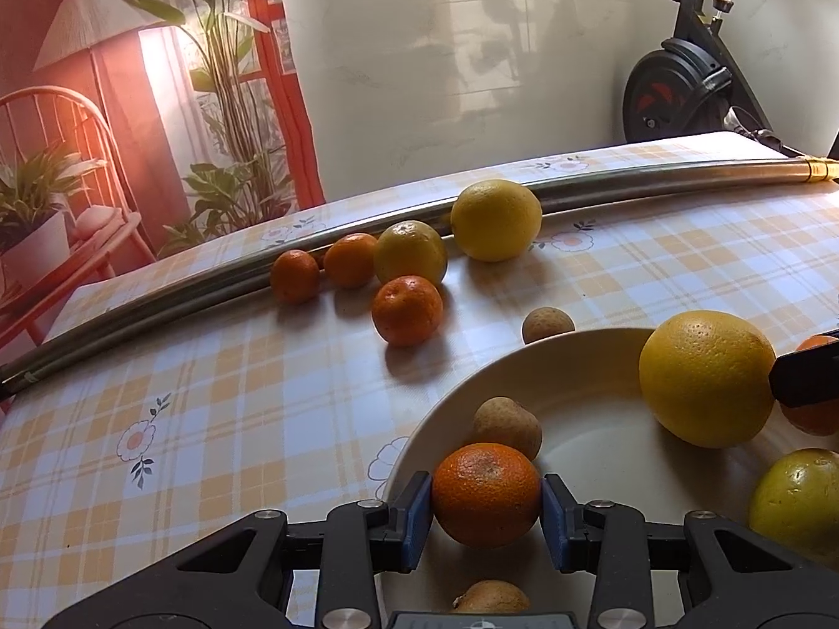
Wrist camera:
If a printed copy of the photo were rotated by 180 degrees once, where would the big yellow citrus near [708, 377] be, right or left? left
Seen from the camera, does reaching the small brown fruit near [505, 426] from its left put the hand between the yellow-green fruit near [804, 502] and the small brown fruit near [505, 426]? no
Suppose I flip the picture like a mirror. Where does the yellow-green citrus near [410, 253] land relative to the yellow-green fruit near [804, 502]: left or right? right
In the OpenGL convention, where the camera looks down the negative z axis, which object has a z value nearer to zero, the yellow-green fruit near [804, 502] or the small brown fruit near [505, 426]? the yellow-green fruit
To pan the camera from the big yellow citrus near [708, 377] toward the small brown fruit near [505, 426], which way should it turn, right or left? left
Which is safer from a crop that removes the bottom part of the photo, the big yellow citrus near [708, 377] or the lemon-yellow fruit near [497, 219]? the lemon-yellow fruit
